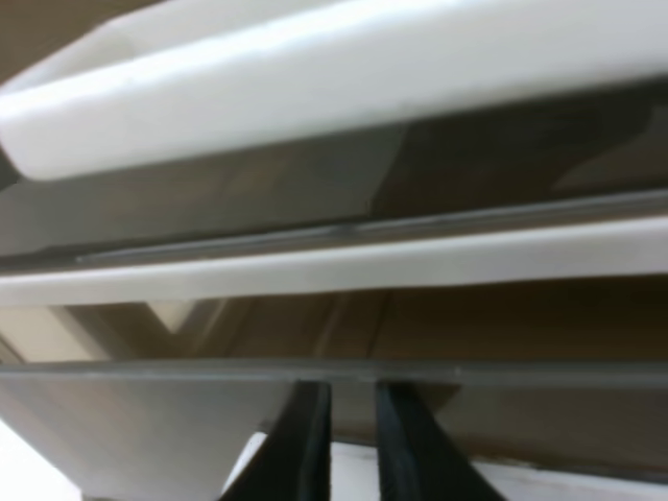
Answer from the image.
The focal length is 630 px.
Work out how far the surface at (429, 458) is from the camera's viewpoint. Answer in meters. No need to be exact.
about 0.09 m
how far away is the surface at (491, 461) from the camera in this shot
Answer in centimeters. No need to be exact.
about 13 cm
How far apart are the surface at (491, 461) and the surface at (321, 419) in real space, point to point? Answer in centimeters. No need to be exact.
about 5 cm
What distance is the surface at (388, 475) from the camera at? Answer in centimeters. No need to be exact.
about 11 cm
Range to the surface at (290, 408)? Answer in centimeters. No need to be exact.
about 10 cm
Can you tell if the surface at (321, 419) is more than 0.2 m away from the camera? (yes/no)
no
